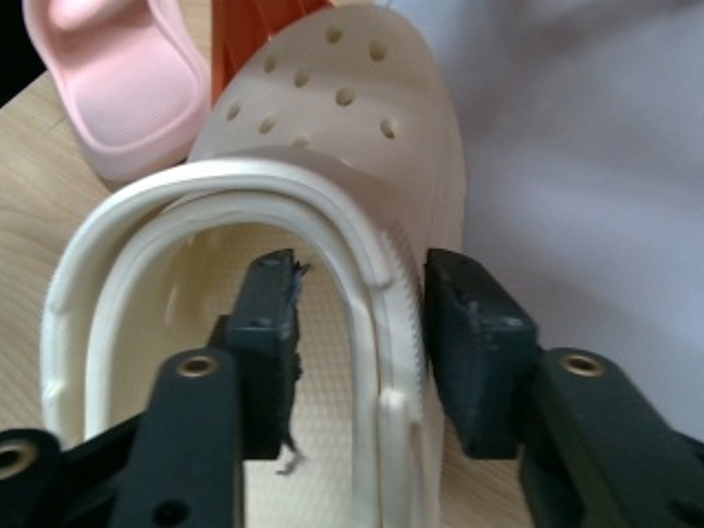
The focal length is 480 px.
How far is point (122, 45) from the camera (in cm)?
30.9
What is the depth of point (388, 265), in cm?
7.8
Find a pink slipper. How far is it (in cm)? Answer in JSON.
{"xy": [115, 45], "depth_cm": 31.0}
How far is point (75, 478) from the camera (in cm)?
6.1
